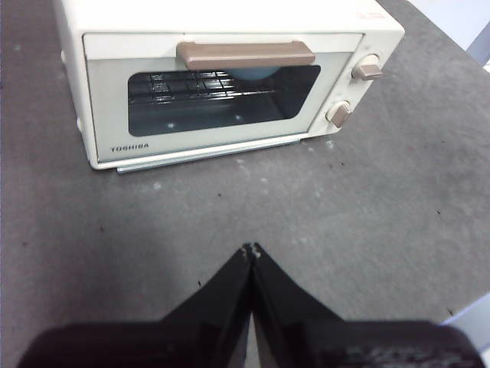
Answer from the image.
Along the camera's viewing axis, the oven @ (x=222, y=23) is 310 millimetres out.
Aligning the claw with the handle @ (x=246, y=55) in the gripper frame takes 5 millimetres to the left and 70 millimetres up.
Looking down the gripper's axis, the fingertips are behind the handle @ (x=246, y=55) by 231 millimetres.
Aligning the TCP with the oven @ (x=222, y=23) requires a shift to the left.
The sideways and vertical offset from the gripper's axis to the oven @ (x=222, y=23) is 26 millimetres to the left and 96 millimetres up.
